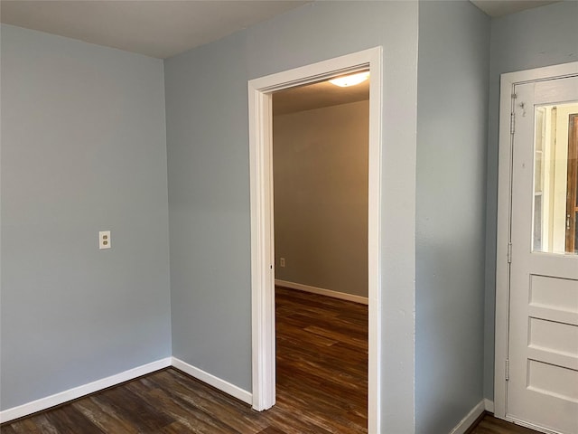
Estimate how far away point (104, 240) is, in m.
2.95
